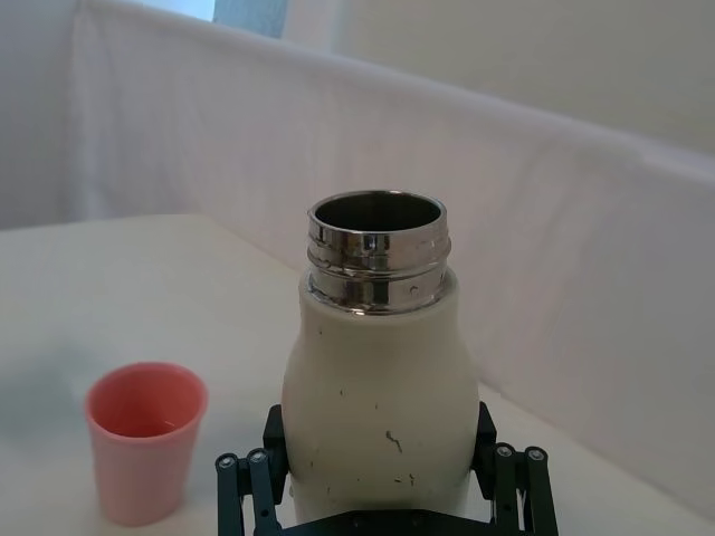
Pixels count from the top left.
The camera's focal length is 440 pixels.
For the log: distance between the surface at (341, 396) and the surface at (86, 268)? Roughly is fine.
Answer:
approx. 0.51 meters
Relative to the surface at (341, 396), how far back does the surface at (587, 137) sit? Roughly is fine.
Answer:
approx. 0.27 meters
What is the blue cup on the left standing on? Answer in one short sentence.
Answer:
The cup on the left is pink, not blue, and it stands on a white surface.
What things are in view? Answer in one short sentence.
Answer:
An open cream-coloured bottle held by a black gripper, a pink cup, a white table surface and a white cloth barrier are in view.
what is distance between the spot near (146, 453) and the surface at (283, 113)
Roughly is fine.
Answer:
approx. 0.47 meters
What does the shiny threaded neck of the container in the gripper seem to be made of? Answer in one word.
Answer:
Metal
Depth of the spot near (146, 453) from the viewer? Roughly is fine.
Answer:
approx. 0.24 meters
